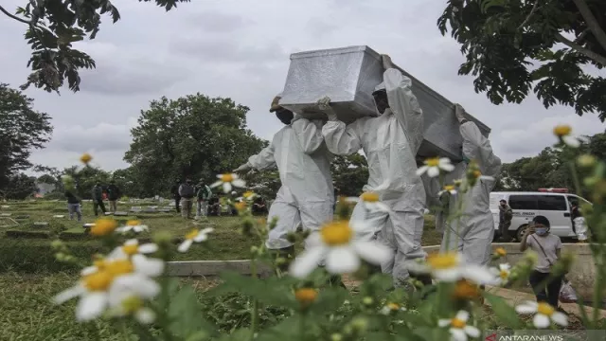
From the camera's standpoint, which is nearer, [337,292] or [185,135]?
[337,292]

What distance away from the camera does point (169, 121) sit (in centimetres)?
3394

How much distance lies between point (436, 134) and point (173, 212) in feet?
45.7

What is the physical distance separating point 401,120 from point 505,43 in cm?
490

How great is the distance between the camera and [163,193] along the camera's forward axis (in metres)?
34.2

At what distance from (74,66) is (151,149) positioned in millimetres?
28412

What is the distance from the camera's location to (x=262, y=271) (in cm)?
560

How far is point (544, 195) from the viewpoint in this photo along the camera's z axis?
559 inches

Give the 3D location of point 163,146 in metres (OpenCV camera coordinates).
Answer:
(-8.77, -1.52, 33.56)

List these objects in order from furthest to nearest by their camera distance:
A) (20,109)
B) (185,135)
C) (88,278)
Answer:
(20,109)
(185,135)
(88,278)

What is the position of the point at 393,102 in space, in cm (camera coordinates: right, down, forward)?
(67, -50, 394)

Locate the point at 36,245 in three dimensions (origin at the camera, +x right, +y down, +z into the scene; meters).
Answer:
(-3.54, 1.00, 7.09)

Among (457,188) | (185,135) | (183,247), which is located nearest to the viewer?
(183,247)

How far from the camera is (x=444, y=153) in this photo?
472cm

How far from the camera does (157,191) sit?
33812mm

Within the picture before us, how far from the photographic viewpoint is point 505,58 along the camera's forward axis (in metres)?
8.20

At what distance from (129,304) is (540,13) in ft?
23.7

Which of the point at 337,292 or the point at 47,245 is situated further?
the point at 47,245

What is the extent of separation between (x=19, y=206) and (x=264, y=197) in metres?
10.8

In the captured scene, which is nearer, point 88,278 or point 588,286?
point 88,278

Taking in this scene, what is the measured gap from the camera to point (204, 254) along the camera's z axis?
7.65 m

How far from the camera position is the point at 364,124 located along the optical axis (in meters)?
4.32

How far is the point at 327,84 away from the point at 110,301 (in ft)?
11.6
